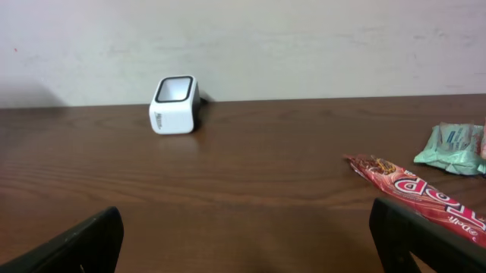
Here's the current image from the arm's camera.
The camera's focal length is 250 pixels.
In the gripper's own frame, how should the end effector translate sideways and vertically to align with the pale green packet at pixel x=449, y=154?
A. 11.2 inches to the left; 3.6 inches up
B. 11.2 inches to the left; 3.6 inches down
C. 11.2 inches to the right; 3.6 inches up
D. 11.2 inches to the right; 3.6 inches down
D
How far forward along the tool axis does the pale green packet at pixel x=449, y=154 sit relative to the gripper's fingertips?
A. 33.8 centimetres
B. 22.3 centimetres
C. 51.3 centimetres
B
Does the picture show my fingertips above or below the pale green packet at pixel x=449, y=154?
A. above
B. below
B
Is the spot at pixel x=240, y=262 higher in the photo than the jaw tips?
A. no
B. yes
A
